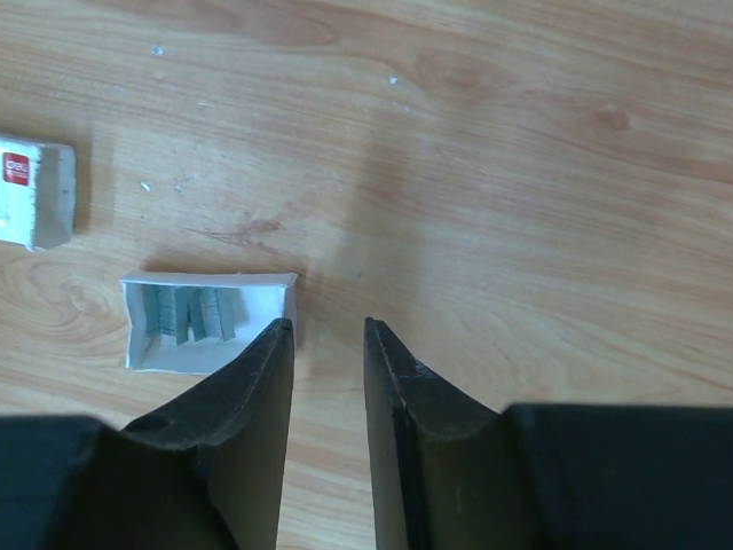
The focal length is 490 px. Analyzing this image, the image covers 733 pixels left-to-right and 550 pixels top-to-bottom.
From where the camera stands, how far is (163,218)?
0.15m

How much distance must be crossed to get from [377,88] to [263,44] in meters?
0.04

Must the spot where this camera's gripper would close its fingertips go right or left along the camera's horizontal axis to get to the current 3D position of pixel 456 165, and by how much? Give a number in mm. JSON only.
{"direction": "right", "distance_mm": 44}

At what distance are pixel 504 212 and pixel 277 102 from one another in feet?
0.25

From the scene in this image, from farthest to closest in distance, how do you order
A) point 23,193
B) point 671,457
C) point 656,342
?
point 656,342
point 23,193
point 671,457

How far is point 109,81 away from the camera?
0.14 metres

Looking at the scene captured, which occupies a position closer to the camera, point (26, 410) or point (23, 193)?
point (23, 193)

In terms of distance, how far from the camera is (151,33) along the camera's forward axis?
136 millimetres

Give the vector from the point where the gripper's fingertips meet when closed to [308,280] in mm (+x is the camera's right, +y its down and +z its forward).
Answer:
(-1, -16, 11)

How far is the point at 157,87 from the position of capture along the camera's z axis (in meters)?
0.14

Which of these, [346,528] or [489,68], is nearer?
[489,68]

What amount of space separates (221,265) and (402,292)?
60mm

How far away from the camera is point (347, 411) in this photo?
6.89 inches

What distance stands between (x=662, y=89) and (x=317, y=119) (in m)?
0.10

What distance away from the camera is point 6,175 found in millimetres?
131

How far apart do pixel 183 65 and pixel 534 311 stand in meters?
0.13

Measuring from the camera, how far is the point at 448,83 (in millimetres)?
141

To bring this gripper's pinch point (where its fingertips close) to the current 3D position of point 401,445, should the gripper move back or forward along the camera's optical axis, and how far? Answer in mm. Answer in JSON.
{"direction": "back", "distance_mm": 84}

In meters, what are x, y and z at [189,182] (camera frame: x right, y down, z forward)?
(-0.055, -0.029, 0.149)

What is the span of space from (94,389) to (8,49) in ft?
0.38

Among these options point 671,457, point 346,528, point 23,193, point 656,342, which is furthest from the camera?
point 346,528

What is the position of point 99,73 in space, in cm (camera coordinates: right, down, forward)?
(-7.9, -6.0, 13.9)

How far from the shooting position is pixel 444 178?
5.88 inches

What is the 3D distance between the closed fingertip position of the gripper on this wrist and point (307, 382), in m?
0.03

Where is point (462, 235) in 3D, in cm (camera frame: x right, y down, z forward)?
(2.9, -1.2, 15.5)

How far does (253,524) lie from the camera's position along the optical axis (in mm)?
76
